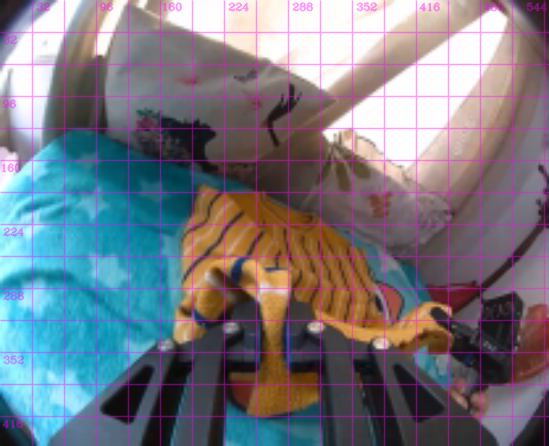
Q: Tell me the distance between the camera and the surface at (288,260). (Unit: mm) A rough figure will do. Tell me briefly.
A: The surface at (288,260) is at a depth of 336 millimeters.
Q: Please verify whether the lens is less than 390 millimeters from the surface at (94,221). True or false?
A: true
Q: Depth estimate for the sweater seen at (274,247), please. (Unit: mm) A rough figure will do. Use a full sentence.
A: The camera sees the sweater seen at (274,247) at a depth of 309 millimeters.
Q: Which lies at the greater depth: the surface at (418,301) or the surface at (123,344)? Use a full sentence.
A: Of the pair the surface at (418,301) and the surface at (123,344), the one farther out is the surface at (418,301).
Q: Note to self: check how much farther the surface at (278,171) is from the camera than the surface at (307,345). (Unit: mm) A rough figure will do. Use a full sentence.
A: The range offset of the surface at (278,171) beyond the surface at (307,345) is 402 millimeters.
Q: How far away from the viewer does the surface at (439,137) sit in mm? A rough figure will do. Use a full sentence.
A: The camera is separated from the surface at (439,137) by 388 millimeters.
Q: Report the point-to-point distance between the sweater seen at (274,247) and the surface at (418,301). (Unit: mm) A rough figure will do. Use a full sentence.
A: From the sweater seen at (274,247) to the surface at (418,301) it is 522 millimeters.
